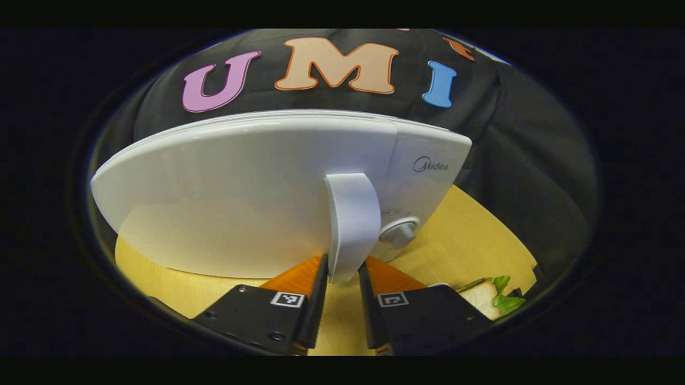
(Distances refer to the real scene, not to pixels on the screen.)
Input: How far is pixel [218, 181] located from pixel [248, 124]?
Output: about 4.3 cm
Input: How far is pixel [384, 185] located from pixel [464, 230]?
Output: about 36.9 cm
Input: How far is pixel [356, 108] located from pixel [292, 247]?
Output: about 46.9 cm
